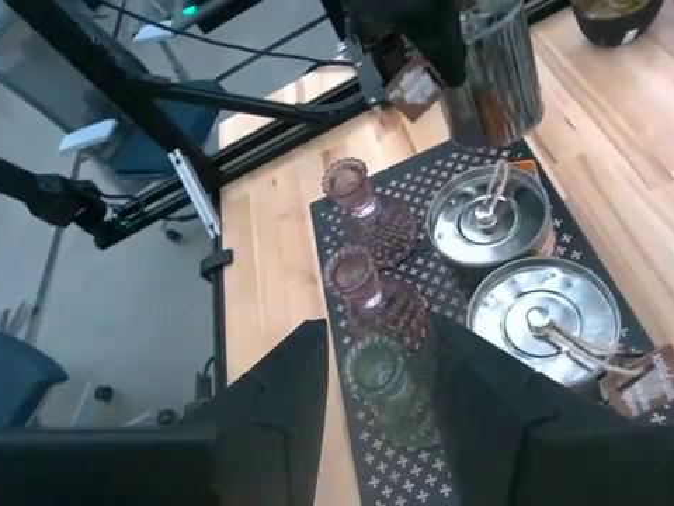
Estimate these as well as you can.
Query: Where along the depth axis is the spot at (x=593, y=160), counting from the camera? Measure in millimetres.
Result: Its depth is about 523 mm.
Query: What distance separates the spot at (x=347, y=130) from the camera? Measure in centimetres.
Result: Close to 74.5 cm.
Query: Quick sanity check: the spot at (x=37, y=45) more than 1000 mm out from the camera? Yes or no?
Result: yes
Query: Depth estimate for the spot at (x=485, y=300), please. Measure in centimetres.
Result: Close to 26.3 cm.
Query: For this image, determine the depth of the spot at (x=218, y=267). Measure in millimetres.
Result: Its depth is about 717 mm.
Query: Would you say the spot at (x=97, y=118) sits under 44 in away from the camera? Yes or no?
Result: no
